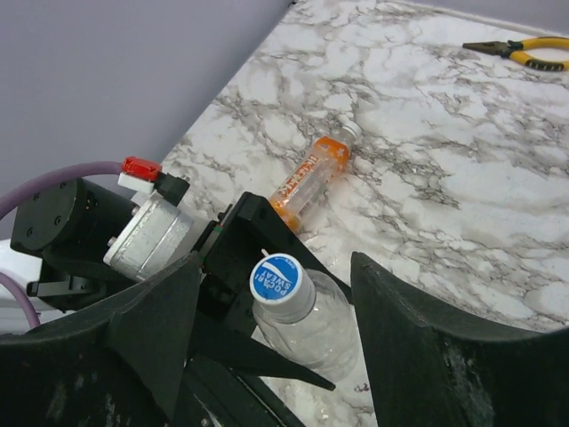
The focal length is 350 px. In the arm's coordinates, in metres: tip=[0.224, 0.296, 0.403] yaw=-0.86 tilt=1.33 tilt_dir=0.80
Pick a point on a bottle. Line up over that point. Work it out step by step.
Bottle: pixel (300, 309)
Where the gripper would land: (297, 280)
Offset right in the picture ≈ -0.003 m
Offset up in the picture ≈ -0.012 m
Picture right, in the arm's axes = (cos(yaw), sin(yaw)) = (cos(-0.86), sin(-0.86)) = (0.652, -0.758)
Picture up, in the arm's axes = (-sin(yaw), cos(yaw)) = (0.758, 0.652)
Move = offset right × picture right + offset up × picture up = -0.003 × (0.652, -0.758) + (-0.012) × (0.758, 0.652) = (-0.011, -0.006) m
New position = tip + move = (0.224, 0.296) + (-0.011, -0.006) = (0.213, 0.290) m
Distance to move = √((-0.011)² + (-0.006)²) = 0.013 m
Lined up before the move (within 0.02 m)? 0.013 < 0.02, so yes
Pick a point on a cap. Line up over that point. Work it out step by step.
Cap: pixel (281, 285)
Where the gripper would land: (297, 280)
Offset right in the picture ≈ -0.009 m
Offset up in the picture ≈ -0.001 m
Picture right, in the arm's axes = (cos(yaw), sin(yaw)) = (cos(-0.86), sin(-0.86)) = (0.652, -0.758)
Picture up, in the arm's axes = (-sin(yaw), cos(yaw)) = (0.758, 0.652)
Move = offset right × picture right + offset up × picture up = -0.009 × (0.652, -0.758) + (-0.001) × (0.758, 0.652) = (-0.007, 0.006) m
New position = tip + move = (0.224, 0.296) + (-0.007, 0.006) = (0.217, 0.302) m
Distance to move = √((-0.007)² + 0.006²) = 0.009 m
Lined up before the move (within 0.02 m)? 0.009 < 0.02, so yes
